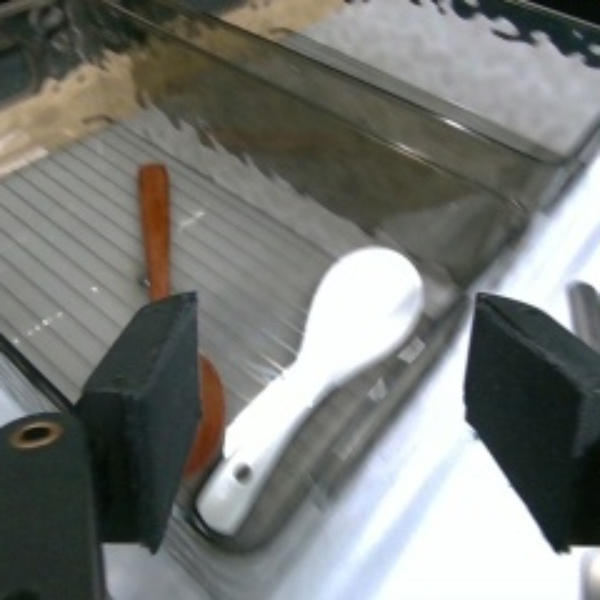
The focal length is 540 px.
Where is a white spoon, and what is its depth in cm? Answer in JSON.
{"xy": [366, 306], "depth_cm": 23.0}
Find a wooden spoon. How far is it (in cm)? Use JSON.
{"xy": [153, 176], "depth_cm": 29.7}
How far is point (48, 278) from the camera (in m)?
0.26
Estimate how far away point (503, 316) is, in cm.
9.0
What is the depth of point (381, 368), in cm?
23.5
